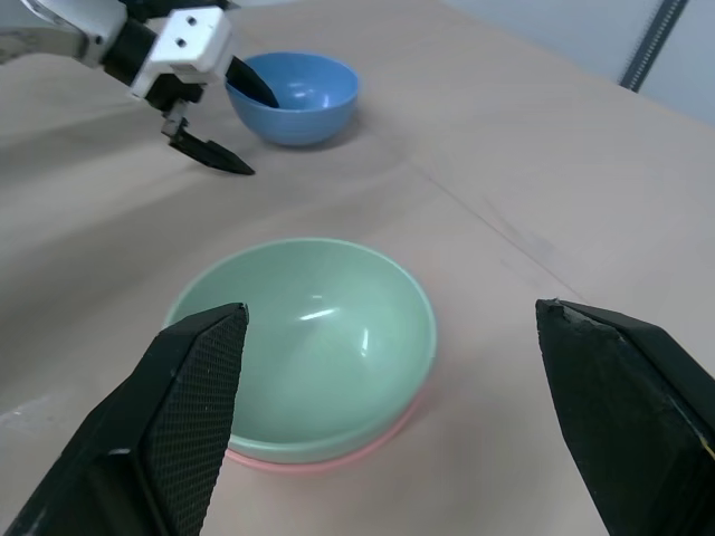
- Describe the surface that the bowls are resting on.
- A flat, light beige surface
- In three-dimensional space, how far apart are point (x=377, y=240) and the green bowl near (x=307, y=347)? Round it.
- The distance from point (x=377, y=240) to the green bowl near (x=307, y=347) is 12 cm.
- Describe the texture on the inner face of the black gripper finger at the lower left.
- It has a fine, grid-like texture.
- I'd like to know the distance between point (x=286, y=476) and point (x=366, y=108). Round it.
- The Euclidean distance from point (x=286, y=476) to point (x=366, y=108) measures 40 cm.
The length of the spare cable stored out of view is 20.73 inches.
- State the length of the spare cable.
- The spare cable is 20.73 inches long.
- What distance separates point (x=377, y=240) from the camera? Round it.
- Point (x=377, y=240) lies at roughly 35 cm from the camera.
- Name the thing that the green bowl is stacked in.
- A pink bowl
- What's nearer the camera in this picture, the green bowl near (x=307, y=347) or point (x=366, y=108)?
- In the depth comparison of the green bowl near (x=307, y=347) and point (x=366, y=108), the closer one is the green bowl near (x=307, y=347).
